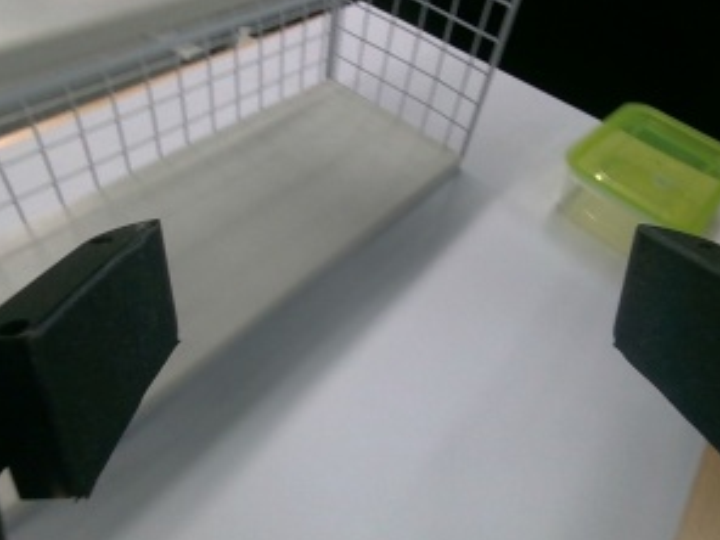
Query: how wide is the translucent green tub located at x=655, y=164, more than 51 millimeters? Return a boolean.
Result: true
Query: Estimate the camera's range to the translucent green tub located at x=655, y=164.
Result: 44 centimeters
